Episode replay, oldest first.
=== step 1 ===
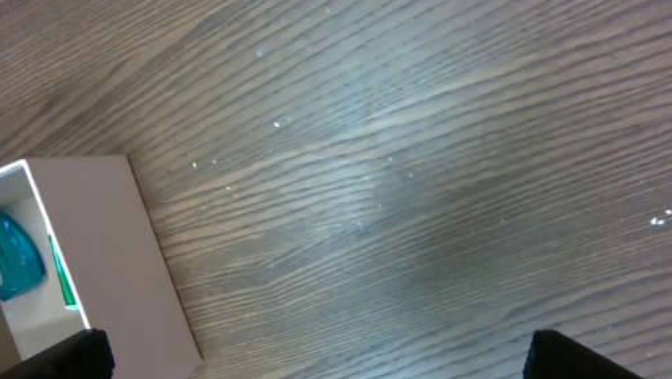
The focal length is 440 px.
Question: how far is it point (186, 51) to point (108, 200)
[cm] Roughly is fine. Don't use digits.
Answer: Thirteen centimetres

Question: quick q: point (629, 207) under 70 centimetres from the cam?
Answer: Yep

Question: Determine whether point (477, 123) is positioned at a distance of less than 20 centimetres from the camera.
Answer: Nope

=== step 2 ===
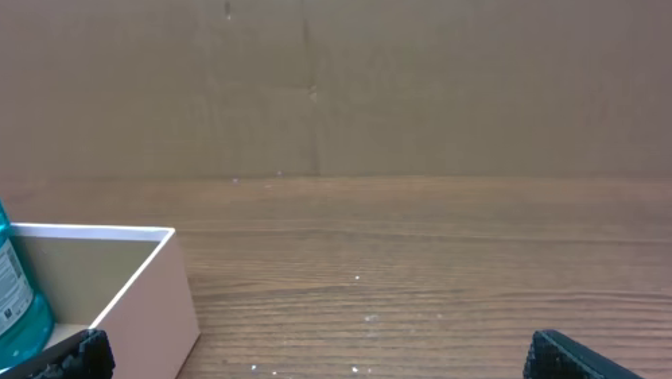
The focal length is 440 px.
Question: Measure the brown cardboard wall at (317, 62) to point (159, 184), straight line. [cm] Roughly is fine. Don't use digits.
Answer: Thirty centimetres

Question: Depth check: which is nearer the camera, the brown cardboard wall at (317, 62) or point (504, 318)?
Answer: Point (504, 318)

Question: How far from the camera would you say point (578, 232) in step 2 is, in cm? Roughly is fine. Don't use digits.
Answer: Forty-seven centimetres

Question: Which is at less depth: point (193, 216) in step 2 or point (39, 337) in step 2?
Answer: Point (39, 337) in step 2

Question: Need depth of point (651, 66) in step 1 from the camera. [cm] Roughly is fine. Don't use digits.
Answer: Twenty-nine centimetres

